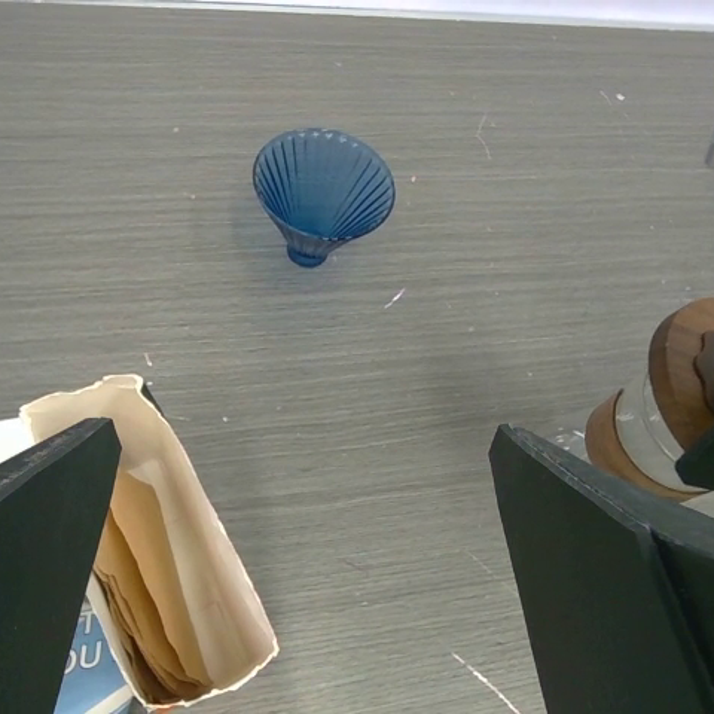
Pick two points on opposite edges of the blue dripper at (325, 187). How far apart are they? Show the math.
Physical span ≈ 8.6 cm
Edges: (295, 129), (353, 240)
Apparent span = √((353 - 295)² + (240 - 129)²) = 125 px
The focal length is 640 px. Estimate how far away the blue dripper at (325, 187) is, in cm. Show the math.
Distance = focal length · physical span / apparent span = 640 · 8.6 / 125 = 44.0 cm
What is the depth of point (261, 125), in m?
0.546
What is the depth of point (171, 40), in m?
0.577
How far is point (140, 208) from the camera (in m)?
0.490
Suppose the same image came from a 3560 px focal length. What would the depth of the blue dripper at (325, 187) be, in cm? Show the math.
Distance = focal length · physical span / apparent span = 3560 · 8.6 / 125 = 244.9 cm
